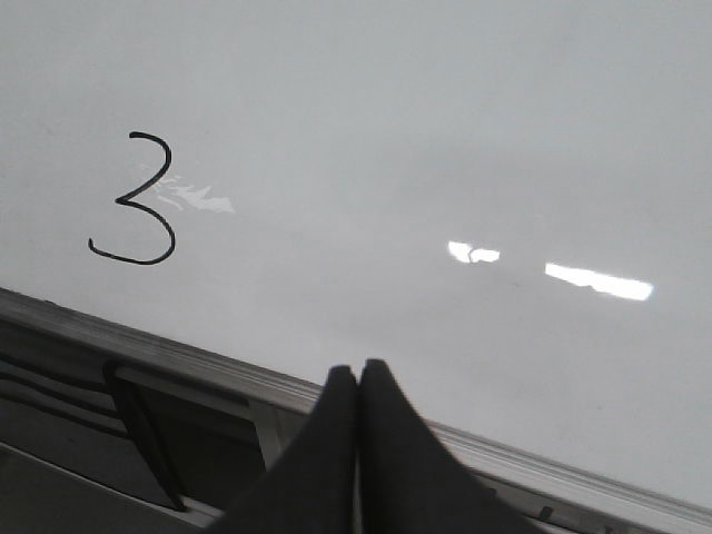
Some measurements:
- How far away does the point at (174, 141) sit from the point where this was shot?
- It's 0.337 m away.
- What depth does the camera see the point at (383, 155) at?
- Roughly 0.300 m from the viewpoint.
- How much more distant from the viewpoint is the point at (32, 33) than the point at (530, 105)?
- 0.085 m behind.
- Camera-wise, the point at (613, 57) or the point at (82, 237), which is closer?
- The nearer one is the point at (613, 57).
